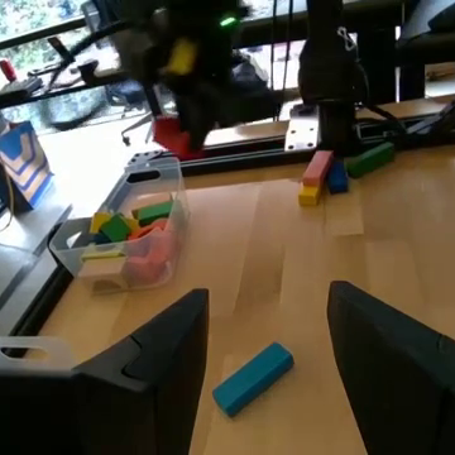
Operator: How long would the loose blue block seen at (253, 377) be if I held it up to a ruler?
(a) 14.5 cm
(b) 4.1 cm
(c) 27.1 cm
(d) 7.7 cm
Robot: (d)
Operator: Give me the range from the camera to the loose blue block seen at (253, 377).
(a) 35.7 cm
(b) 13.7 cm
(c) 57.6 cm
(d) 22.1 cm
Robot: (a)
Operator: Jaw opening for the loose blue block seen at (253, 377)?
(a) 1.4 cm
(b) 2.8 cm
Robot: (b)
